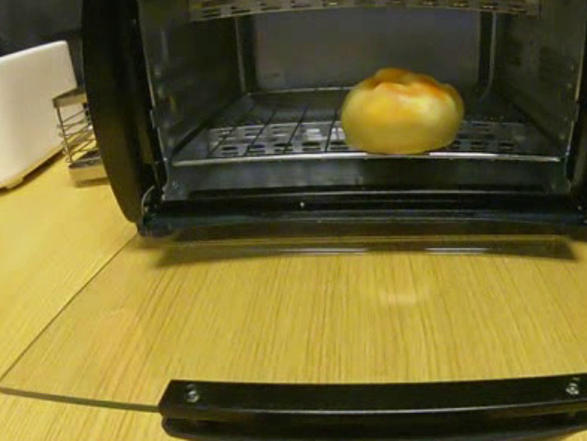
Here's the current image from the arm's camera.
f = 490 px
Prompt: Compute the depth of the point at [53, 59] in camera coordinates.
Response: That's 491 mm.

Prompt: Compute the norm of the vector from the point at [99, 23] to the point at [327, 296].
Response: 209 mm

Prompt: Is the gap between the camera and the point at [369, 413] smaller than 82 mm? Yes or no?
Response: no

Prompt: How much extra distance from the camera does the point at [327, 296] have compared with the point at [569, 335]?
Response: by 49 mm

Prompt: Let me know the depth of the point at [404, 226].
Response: The depth is 285 mm.

